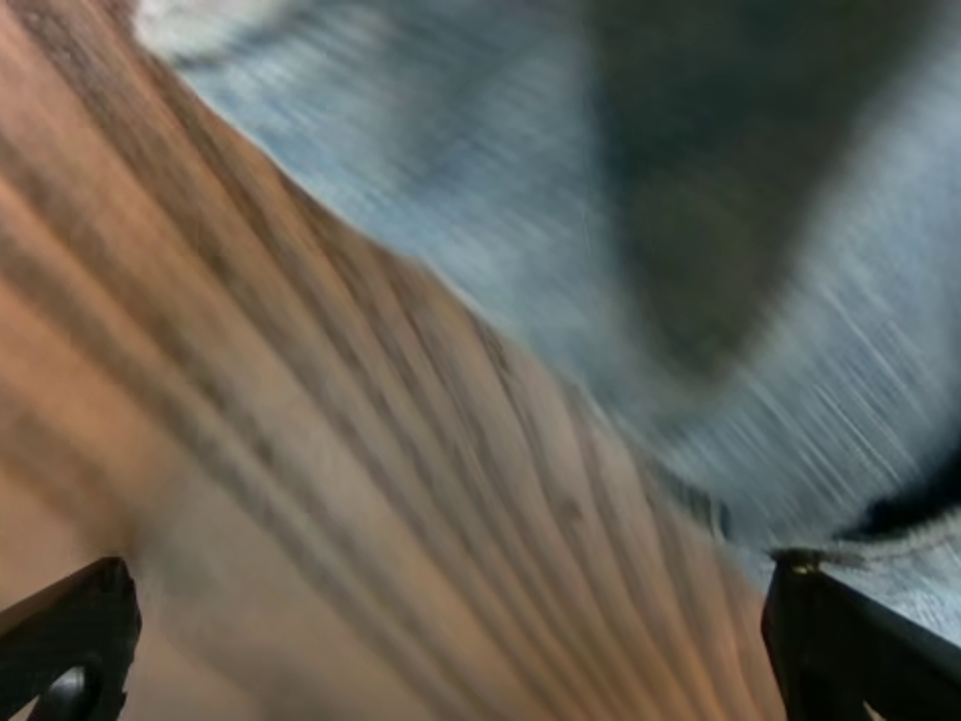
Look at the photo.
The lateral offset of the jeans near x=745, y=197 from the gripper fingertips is 0.03 metres right.
